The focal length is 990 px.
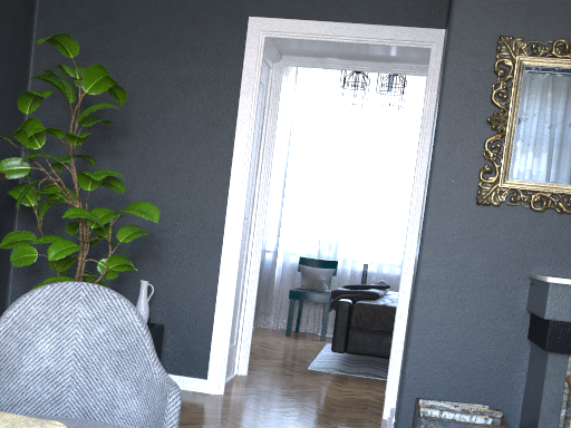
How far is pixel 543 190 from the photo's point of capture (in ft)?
15.3

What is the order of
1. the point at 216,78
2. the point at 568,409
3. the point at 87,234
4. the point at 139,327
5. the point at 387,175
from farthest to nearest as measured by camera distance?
the point at 387,175, the point at 216,78, the point at 87,234, the point at 568,409, the point at 139,327

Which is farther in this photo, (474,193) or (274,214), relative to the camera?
(274,214)

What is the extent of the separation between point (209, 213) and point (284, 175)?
4566 mm

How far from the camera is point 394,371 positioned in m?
5.85

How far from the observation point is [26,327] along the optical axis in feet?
9.37

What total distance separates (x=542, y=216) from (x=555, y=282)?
0.67 meters

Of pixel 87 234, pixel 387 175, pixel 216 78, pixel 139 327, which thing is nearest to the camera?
pixel 139 327

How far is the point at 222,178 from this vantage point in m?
6.04

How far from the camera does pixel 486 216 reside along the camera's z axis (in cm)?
474

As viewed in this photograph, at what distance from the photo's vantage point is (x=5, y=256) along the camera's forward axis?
20.0 feet

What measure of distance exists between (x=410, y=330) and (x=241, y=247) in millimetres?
2066

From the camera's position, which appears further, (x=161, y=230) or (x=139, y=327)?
(x=161, y=230)

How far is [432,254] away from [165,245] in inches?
76.3

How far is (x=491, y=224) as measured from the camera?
4734 mm

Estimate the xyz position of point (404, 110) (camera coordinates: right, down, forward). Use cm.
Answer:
(120, -104, 1048)

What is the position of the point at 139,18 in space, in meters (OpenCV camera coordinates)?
(-0.89, -1.19, 6.13)

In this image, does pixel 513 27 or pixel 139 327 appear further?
pixel 513 27

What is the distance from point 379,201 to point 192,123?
4.67 meters

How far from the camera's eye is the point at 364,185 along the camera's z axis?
10.5 m

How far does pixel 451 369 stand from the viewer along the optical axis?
4732mm

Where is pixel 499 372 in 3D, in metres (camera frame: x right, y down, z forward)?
(0.99, 0.75, 4.71)

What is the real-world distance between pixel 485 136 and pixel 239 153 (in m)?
1.73
